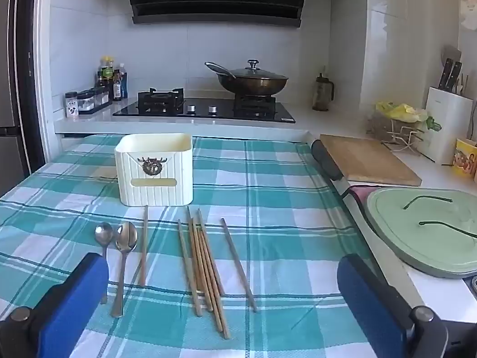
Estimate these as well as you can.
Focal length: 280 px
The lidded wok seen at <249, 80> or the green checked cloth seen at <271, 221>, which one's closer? The green checked cloth.
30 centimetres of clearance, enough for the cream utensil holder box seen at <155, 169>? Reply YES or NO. YES.
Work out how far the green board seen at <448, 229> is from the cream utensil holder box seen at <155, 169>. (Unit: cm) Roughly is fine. Around 59 centimetres.
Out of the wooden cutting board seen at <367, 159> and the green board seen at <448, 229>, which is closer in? The green board.
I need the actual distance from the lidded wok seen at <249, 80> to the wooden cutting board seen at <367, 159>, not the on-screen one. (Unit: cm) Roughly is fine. Around 60 centimetres.
